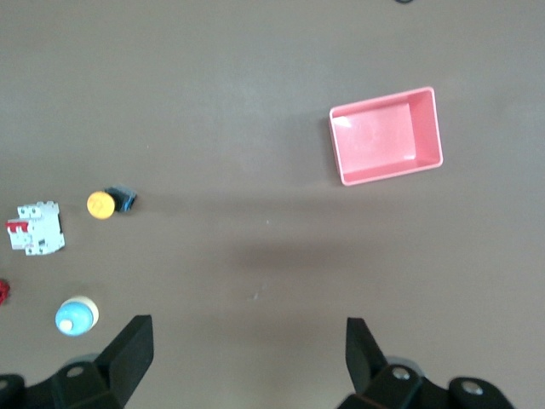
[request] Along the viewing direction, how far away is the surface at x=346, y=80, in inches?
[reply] 20.1 inches
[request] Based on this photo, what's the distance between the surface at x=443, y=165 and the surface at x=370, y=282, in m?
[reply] 0.227 meters
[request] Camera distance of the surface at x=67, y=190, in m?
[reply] 0.546 meters
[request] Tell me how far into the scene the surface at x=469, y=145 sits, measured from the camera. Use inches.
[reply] 20.6 inches
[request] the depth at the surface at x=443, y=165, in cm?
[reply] 53.0 centimeters
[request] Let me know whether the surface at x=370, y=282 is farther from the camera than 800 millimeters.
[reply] No
